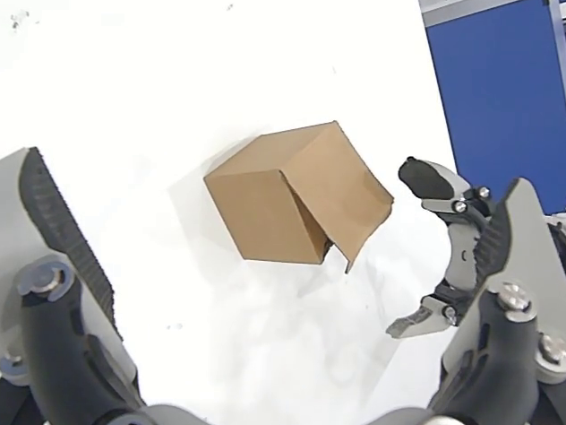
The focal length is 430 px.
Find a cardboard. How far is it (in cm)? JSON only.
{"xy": [297, 193], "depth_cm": 28.8}
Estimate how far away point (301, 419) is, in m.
0.400
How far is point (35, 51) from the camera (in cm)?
24.7
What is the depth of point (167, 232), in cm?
30.6
